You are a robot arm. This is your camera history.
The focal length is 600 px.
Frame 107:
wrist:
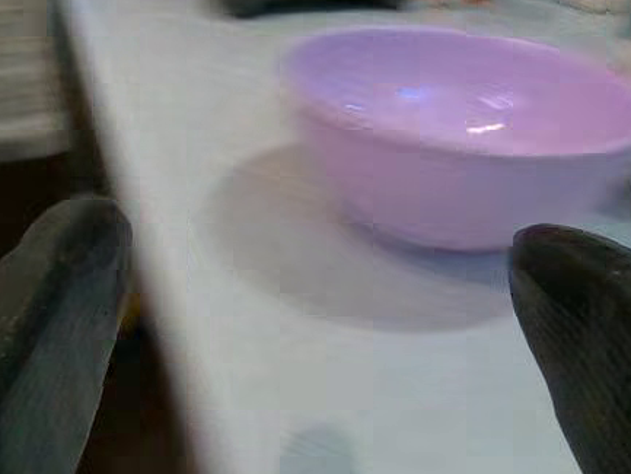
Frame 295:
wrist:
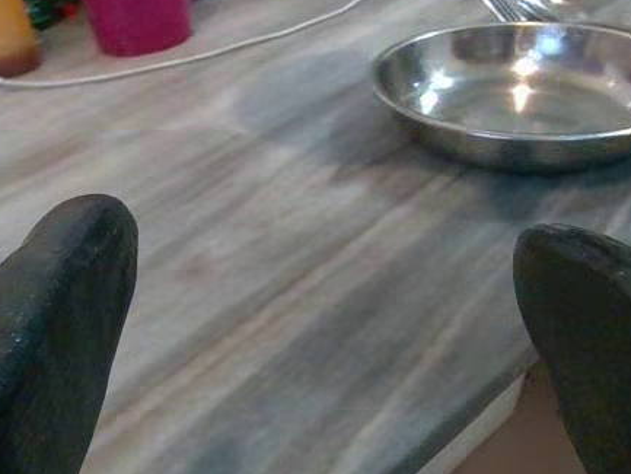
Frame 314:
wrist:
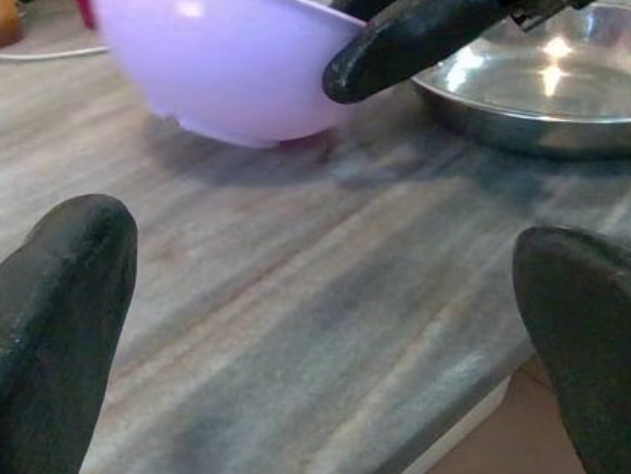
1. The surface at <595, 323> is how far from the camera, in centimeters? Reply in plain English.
Maybe 8.1 centimeters.
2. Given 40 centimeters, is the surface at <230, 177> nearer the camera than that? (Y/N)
Y
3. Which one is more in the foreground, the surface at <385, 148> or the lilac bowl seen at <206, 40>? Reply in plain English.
I'd say the lilac bowl seen at <206, 40>.
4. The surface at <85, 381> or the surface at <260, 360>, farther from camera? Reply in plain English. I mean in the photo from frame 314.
the surface at <260, 360>
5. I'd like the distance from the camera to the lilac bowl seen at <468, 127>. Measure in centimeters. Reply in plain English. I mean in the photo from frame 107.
Roughly 28.9 centimeters.
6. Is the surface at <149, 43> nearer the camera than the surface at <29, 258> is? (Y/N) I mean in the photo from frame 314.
N
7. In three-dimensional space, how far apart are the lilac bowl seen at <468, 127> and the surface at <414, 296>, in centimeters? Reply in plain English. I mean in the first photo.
Looks like 10.2 centimeters.
